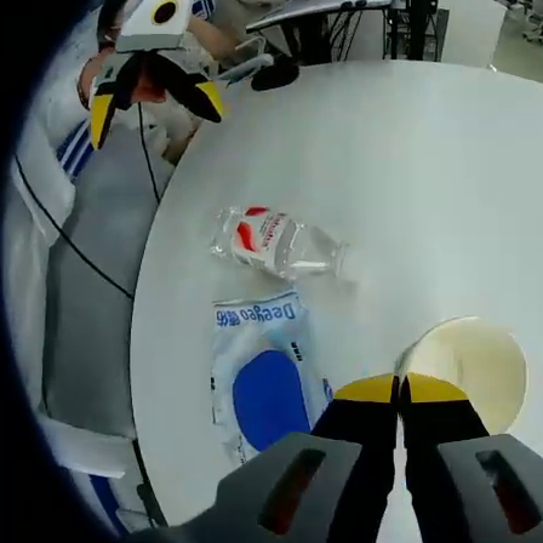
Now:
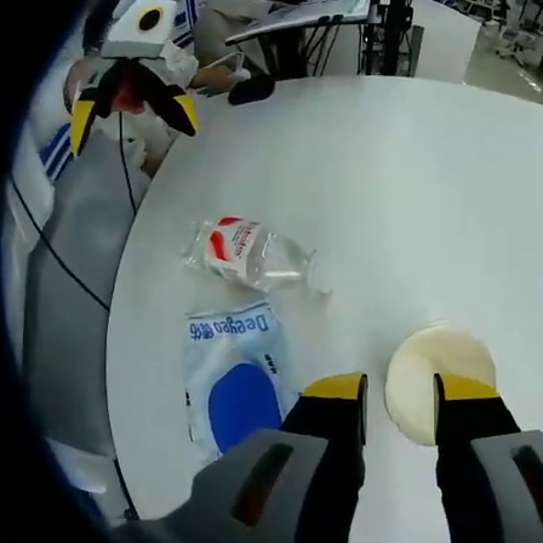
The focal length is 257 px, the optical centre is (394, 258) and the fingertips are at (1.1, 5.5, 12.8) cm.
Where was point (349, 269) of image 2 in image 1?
[377, 259]
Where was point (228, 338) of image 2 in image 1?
[255, 326]
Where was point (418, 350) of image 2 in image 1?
[444, 342]
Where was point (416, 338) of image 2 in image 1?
[441, 330]
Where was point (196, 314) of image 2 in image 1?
[223, 302]
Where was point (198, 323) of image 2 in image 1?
[224, 310]
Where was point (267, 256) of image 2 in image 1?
[295, 246]
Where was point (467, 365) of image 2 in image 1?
[491, 360]
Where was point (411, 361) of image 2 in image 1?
[436, 353]
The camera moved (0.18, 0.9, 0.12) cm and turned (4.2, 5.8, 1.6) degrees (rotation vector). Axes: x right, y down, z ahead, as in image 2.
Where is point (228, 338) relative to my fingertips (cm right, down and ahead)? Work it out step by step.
In image 1: (255, 326)
Lens distortion: too large to triangulate
Depth ≈ 18.6 cm
Right of the camera ≈ -14.9 cm
Down from the camera ≈ 7.2 cm
From the fingertips = (right, down, depth) − fingertips = (-14.9, 7.2, 18.6) − (1.1, 5.5, 12.8) = (-16.0, 1.7, 5.8) cm
Would closing now pinch that exact spot? no
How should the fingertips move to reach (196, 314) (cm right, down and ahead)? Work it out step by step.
In image 1: (223, 302)
Lens distortion: too large to triangulate
Depth ≈ 18.6 cm
Right of the camera ≈ -18.9 cm
Down from the camera ≈ 5.4 cm
From the fingertips = (right, down, depth) − fingertips = (-18.9, 5.4, 18.6) − (1.1, 5.5, 12.8) = (-20.0, -0.1, 5.8) cm
Would closing now pinch that exact spot? no
